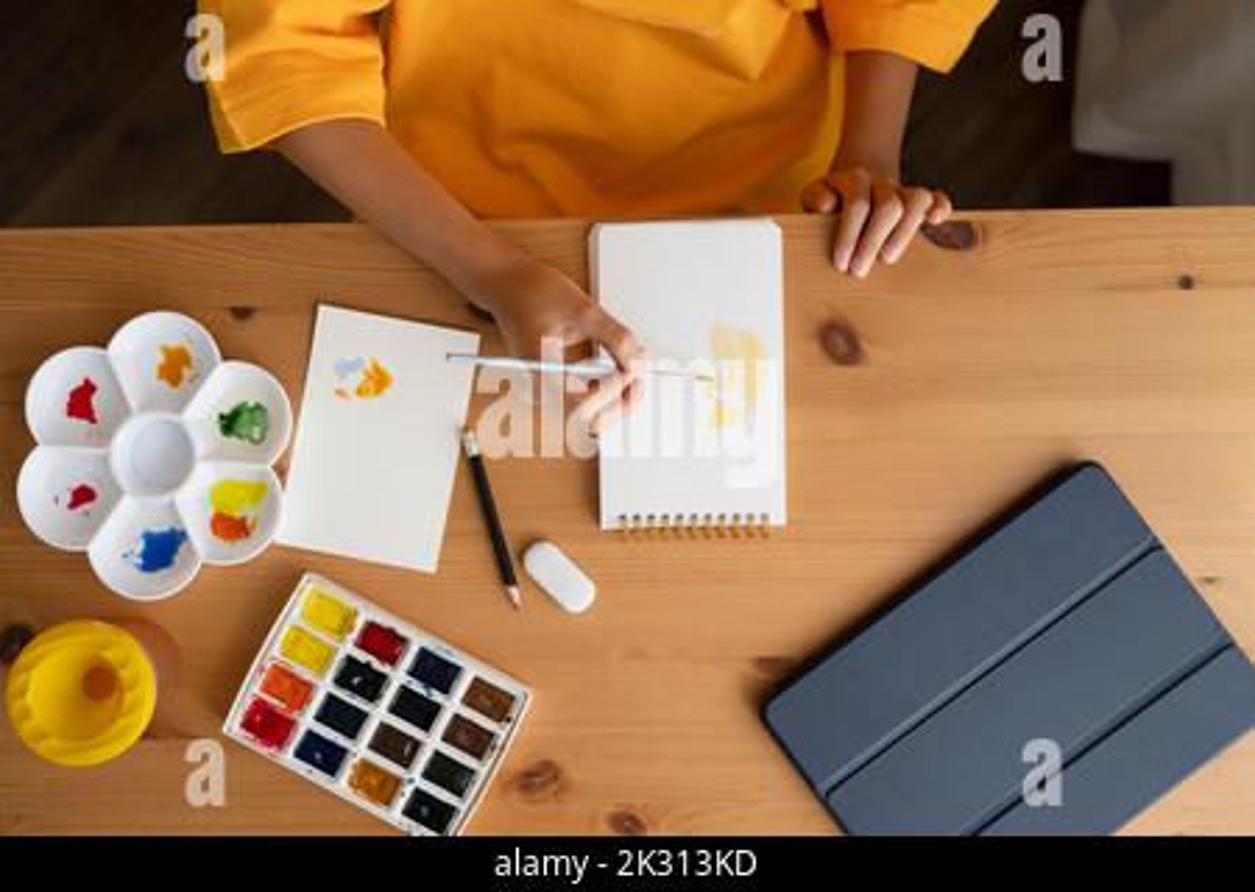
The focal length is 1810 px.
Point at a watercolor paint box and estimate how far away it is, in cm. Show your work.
Position in the image: (377, 712)
Opposite edges: (260, 653), (495, 770)
Apparent size = √((495 - 260)² + (770 - 653)²) = 263 px
True size ≈ 15.9 cm
Depth = focal length · true size / apparent size = 1810 · 15.9 / 263 = 109.4 cm
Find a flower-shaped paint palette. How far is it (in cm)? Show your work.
Position in the image: (154, 455)
Opposite edges: (46, 542), (260, 369)
Apparent size = √((260 - 46)² + (542 - 369)²) = 275 px
True size ≈ 16.8 cm
Depth = focal length · true size / apparent size = 1810 · 16.8 / 275 = 110.6 cm
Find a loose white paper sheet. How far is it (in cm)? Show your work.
Position in the image: (377, 439)
Opposite edges: (358, 558), (397, 319)
Apparent size = √((397 - 358)² + (558 - 319)²) = 242 px
True size ≈ 14.9 cm
Depth = focal length · true size / apparent size = 1810 · 14.9 / 242 = 111.4 cm
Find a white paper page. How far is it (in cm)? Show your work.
Position in the image: (701, 333)
Opposite edges: (695, 224), (698, 522)
Apparent size = √((698 - 695)² + (522 - 224)²) = 298 px
True size ≈ 18.3 cm
Depth = focal length · true size / apparent size = 1810 · 18.3 / 298 = 111.2 cm
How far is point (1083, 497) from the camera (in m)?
1.098
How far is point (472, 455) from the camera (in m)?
1.111
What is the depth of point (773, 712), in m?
1.093
